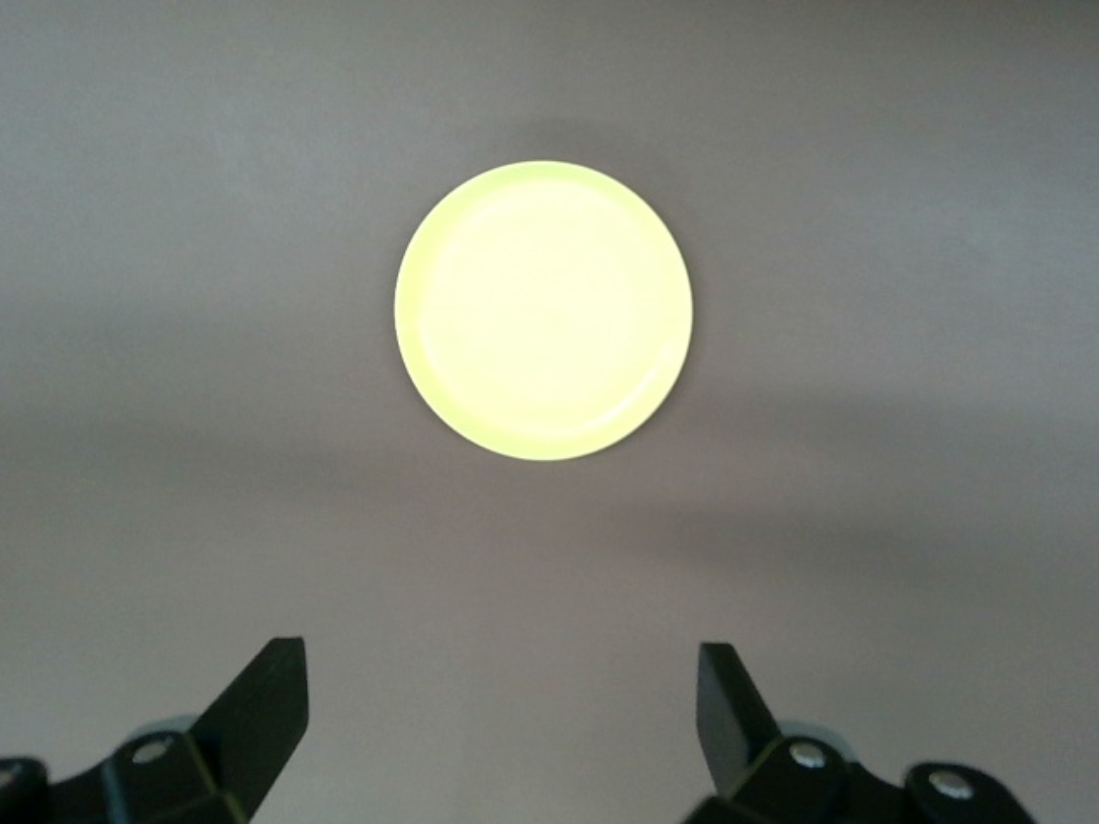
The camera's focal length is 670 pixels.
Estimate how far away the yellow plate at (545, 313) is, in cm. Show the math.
Physical size ≈ 19.0 cm
Edges: (543, 162), (543, 460)
Apparent size = 460 - 162 = 298 px
Distance from the camera = focal length · physical size / apparent size = 670 · 19.0 / 298 = 42.7 cm
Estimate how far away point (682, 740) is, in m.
0.49
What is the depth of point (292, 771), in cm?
51.9
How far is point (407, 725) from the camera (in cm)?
50.3
